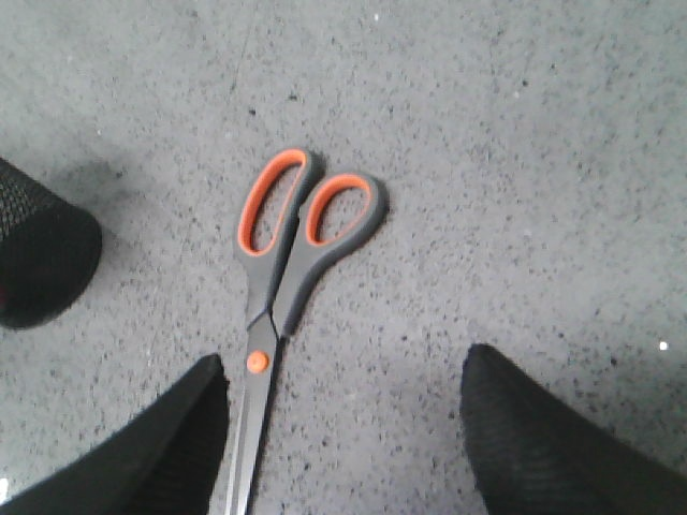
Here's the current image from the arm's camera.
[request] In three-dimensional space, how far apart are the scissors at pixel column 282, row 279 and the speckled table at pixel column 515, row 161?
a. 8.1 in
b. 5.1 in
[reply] b
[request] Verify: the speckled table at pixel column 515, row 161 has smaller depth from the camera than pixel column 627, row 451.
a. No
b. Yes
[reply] a
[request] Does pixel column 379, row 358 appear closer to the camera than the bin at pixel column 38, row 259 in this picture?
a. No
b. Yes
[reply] b
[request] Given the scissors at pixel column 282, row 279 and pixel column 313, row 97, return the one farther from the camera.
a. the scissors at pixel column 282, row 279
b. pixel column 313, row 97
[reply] b
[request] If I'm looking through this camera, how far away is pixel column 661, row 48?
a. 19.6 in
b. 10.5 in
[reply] b
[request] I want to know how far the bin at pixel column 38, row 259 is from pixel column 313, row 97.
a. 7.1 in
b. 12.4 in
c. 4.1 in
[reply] a
